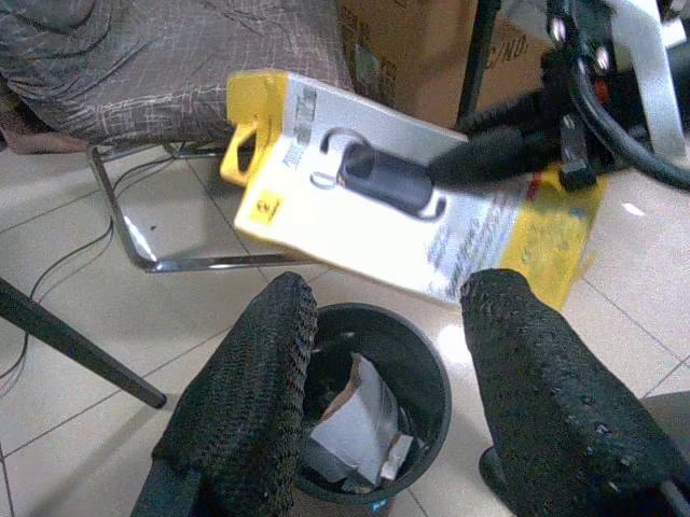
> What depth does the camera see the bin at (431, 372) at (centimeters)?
About 59.5 centimeters
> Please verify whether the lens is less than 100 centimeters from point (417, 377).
Yep
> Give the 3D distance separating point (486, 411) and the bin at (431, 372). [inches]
About 21.3 inches
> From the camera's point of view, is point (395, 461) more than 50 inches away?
Nope
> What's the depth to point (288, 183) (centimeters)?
About 22.8 centimeters
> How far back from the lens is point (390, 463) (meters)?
About 0.652 meters
